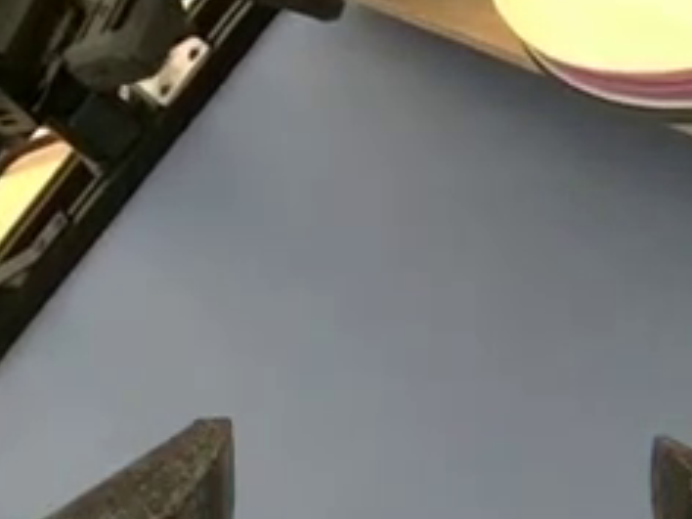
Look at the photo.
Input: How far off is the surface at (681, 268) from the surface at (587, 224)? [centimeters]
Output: They're about 5 cm apart.
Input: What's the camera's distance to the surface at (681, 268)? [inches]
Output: 14 in, roughly.
